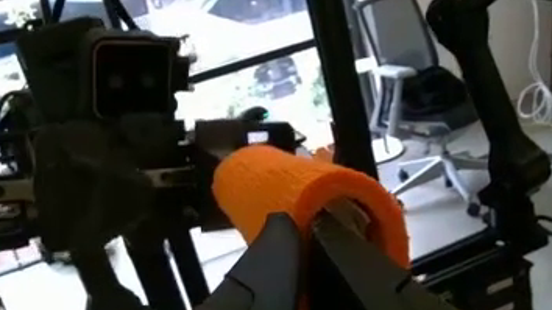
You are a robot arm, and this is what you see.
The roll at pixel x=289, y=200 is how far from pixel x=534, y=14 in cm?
367 centimetres.

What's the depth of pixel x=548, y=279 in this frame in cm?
185 centimetres.

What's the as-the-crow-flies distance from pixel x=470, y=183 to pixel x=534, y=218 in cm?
188 centimetres.

